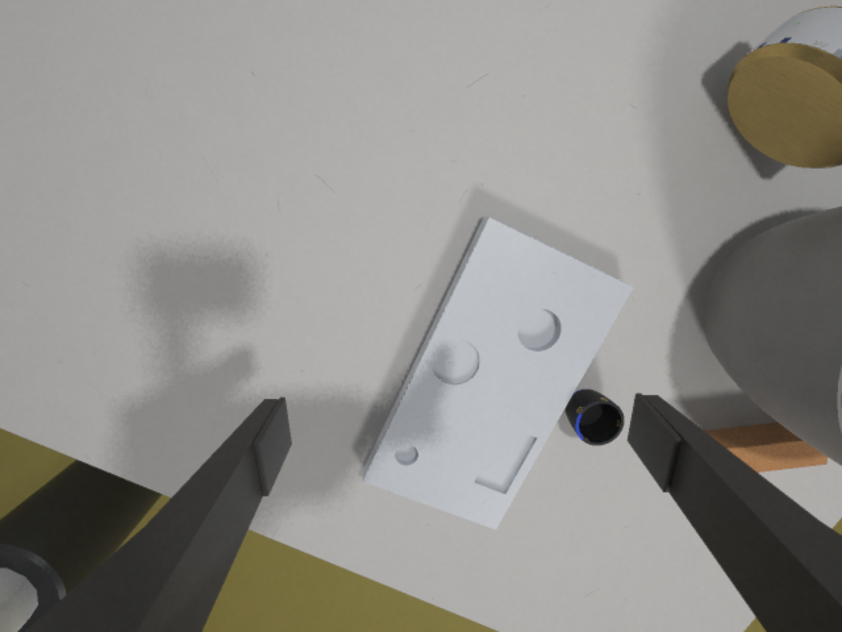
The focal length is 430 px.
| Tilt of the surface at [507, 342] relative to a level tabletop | 0° |
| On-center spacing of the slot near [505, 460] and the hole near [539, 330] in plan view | 10 cm |
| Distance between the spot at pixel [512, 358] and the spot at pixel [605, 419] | 9 cm |
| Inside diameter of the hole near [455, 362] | 3 cm |
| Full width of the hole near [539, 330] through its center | 3 cm |
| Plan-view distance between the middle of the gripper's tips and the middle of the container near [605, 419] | 15 cm |
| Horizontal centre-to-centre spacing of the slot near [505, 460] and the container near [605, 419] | 7 cm |
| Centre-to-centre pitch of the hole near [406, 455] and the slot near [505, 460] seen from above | 7 cm |
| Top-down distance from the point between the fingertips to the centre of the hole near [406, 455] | 12 cm |
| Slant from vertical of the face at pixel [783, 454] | 90° |
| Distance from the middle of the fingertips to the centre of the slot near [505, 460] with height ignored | 14 cm |
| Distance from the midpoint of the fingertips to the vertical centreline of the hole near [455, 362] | 5 cm |
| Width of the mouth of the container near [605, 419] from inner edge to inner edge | 3 cm |
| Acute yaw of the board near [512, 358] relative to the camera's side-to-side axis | 65° |
